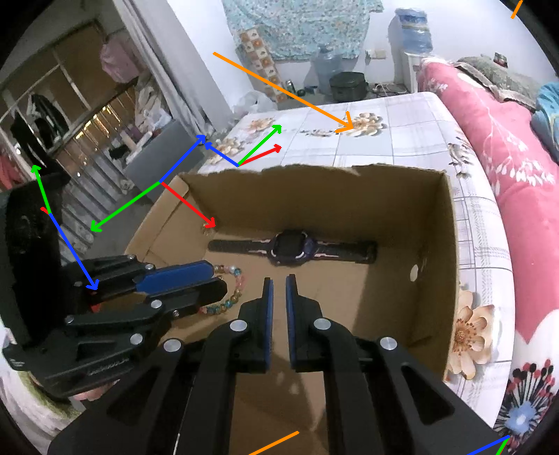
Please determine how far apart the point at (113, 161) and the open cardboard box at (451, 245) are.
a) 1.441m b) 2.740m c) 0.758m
b) 2.740m
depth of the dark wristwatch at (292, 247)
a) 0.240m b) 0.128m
a) 0.240m
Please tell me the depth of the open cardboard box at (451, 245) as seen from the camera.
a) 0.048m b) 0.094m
b) 0.094m
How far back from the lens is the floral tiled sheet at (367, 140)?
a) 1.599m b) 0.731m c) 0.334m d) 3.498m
c) 0.334m
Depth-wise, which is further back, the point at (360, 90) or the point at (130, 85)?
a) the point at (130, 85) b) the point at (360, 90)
a) the point at (130, 85)
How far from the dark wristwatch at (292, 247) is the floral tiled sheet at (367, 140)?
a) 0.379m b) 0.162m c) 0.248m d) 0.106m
c) 0.248m
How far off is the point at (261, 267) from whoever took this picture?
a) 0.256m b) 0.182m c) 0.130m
a) 0.256m
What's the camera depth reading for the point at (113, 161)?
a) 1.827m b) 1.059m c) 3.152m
a) 1.827m
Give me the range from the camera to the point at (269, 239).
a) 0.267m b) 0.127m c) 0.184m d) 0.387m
a) 0.267m
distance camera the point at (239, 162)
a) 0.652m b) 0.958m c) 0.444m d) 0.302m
c) 0.444m
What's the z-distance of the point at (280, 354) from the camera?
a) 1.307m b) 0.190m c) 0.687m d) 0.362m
b) 0.190m
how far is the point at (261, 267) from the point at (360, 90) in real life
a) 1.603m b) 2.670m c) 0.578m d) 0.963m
a) 1.603m
